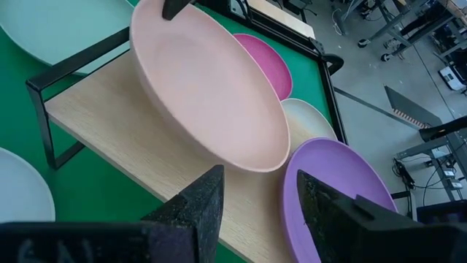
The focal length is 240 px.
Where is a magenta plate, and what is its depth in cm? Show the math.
Location: (268, 58)
Edges: (248, 34), (290, 92)
Apparent size = √((290 − 248)² + (92 − 34)²) = 72 px
True size ≈ 16.8 cm
Depth = focal length × true size ÷ apparent size = 240 × 16.8 ÷ 72 = 56.0 cm
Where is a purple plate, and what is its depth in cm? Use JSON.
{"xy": [323, 156], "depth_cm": 30.7}
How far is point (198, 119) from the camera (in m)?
0.234
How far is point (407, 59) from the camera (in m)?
4.093
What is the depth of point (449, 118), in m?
3.785
